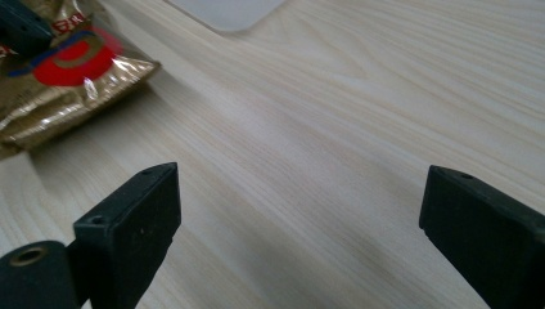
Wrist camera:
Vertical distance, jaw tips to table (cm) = 2.8
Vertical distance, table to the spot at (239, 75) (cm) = 0.0
